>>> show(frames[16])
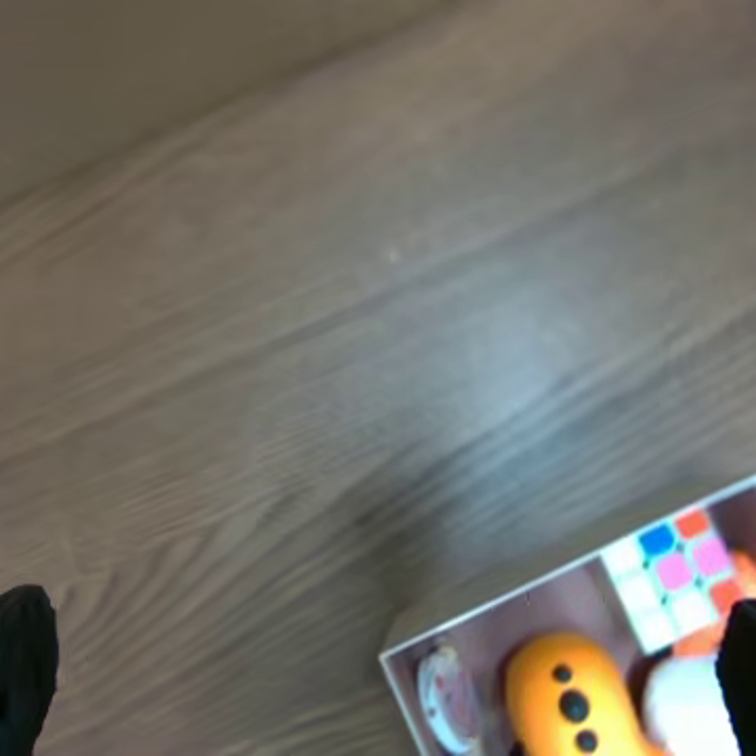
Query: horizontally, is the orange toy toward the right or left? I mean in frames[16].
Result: Right.
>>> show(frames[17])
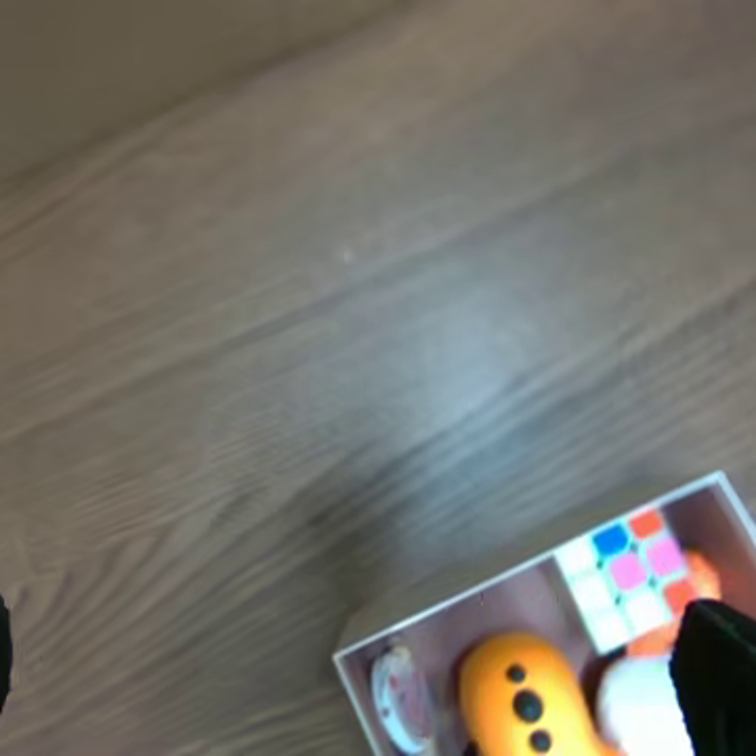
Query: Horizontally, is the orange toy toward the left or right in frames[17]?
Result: Right.
